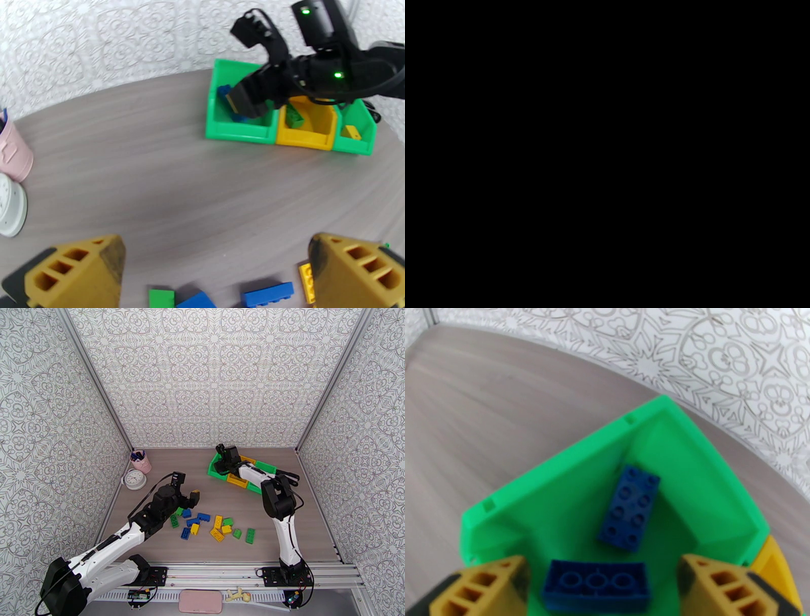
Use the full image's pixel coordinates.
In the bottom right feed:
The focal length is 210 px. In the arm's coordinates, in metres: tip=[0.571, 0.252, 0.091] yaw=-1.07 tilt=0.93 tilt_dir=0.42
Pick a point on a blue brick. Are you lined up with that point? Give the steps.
Blue brick: at (596, 585)
Where the gripper would land if lowered straight down: (608, 568)
Error right in the image: about -0.006 m
Error up in the image: about -0.009 m
Image right, in the arm's axes = (cos(yaw), sin(yaw)) = (cos(-1.07), sin(-1.07)) = (0.480, -0.877)
Image up, in the arm's axes = (-sin(yaw), cos(yaw)) = (0.877, 0.480)
Move = error right * image right + error up * image up = -0.006 * (0.480, -0.877) + (-0.009) * (0.877, 0.480) = (-0.011, 0.001) m
Target = tip + move = (0.571, 0.252) + (-0.011, 0.001) = (0.560, 0.253) m
Distance to move = sqrt((-0.011)^2 + 0.001^2) = 0.011 m
Lined up (within 0.02 m)? 0.011 < 0.02, so yes
